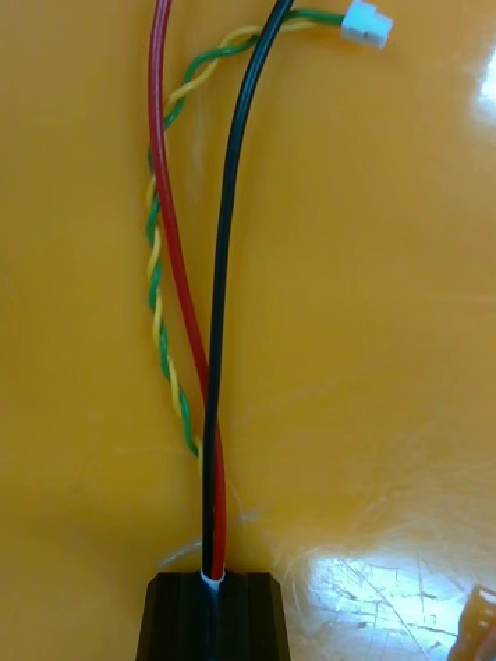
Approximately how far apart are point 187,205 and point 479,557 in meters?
0.081

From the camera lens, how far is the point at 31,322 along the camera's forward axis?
0.085 meters

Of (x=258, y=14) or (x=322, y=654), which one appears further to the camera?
(x=322, y=654)

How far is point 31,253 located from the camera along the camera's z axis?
0.082 meters

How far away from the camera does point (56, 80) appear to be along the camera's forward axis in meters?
0.075

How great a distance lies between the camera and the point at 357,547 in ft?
0.327

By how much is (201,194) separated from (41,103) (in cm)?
2.6

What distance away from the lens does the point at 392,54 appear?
7.6 centimetres

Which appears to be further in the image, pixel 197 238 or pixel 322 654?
pixel 322 654

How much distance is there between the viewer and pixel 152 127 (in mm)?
75

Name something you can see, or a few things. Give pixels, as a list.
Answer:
- black cable [218,338]

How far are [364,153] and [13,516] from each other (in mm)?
84

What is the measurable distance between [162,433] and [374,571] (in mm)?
47

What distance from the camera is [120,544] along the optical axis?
0.097m

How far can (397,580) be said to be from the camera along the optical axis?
4.01 inches

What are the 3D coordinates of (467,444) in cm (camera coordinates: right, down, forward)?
(3.7, 1.9, 9.5)

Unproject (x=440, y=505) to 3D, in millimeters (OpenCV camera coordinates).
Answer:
(34, 31, 98)
